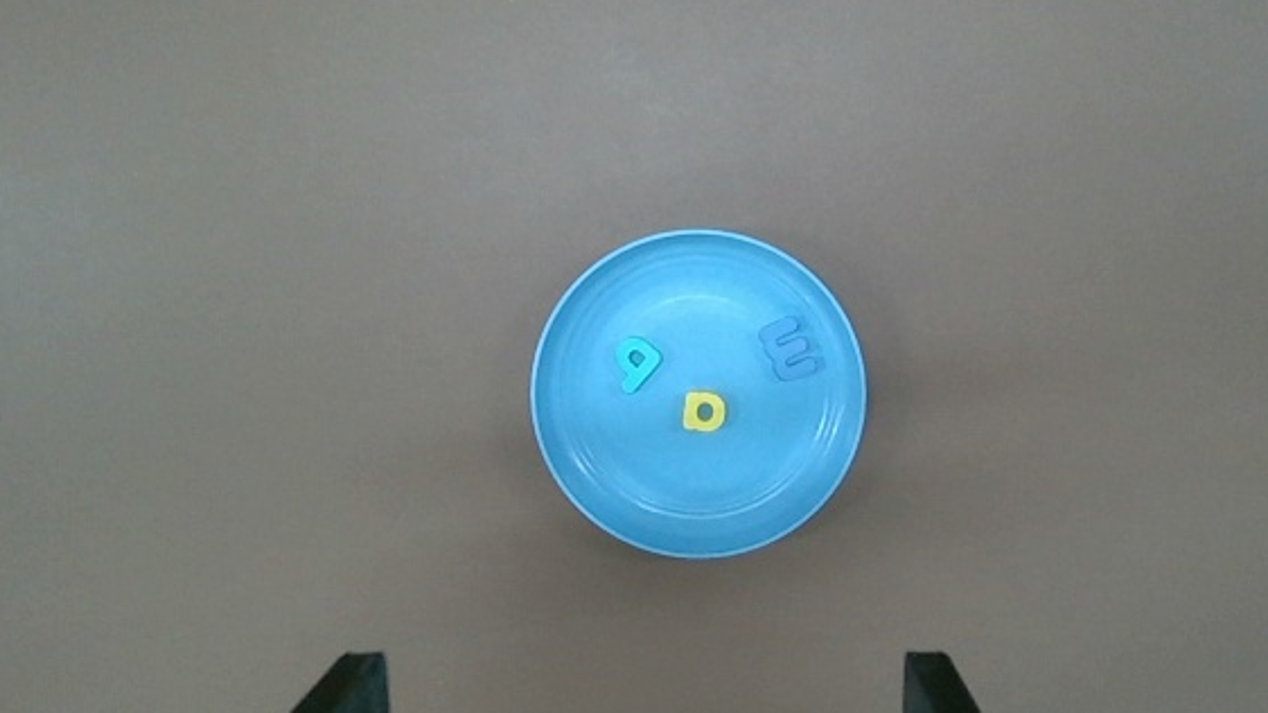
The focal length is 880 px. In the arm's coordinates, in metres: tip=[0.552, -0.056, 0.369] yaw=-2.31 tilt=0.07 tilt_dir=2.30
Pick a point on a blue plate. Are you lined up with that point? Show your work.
Blue plate: at (700, 382)
Going straight down, the gripper lands at: (691, 347)
Offset right in the picture ≈ 0.005 m
Offset up in the picture ≈ -0.021 m
Picture right, in the arm's axes = (cos(yaw), sin(yaw)) = (cos(-2.31), sin(-2.31)) = (-0.674, -0.739)
Picture up, in the arm's axes = (-sin(yaw), cos(yaw)) = (0.739, -0.674)
Move = offset right × picture right + offset up × picture up = 0.005 × (-0.674, -0.739) + (-0.021) × (0.739, -0.674) = (-0.019, 0.010) m
Goal = tip + move = (0.552, -0.056) + (-0.019, 0.010) = (0.533, -0.046) m
Distance to move = √((-0.019)² + 0.010²) = 0.021 m
Lined up (within 0.02 m)? 0.021 ≥ 0.02, so no
